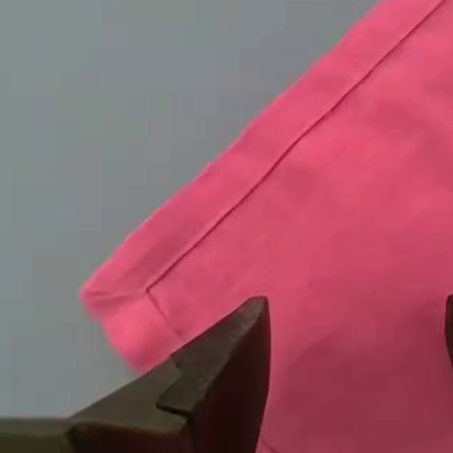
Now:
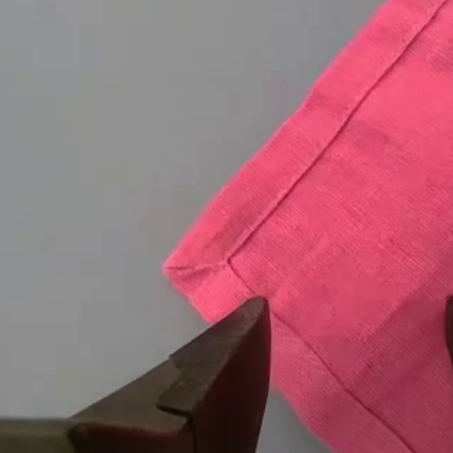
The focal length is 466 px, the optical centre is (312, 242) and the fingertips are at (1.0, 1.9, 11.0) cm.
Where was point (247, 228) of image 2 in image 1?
[168, 260]
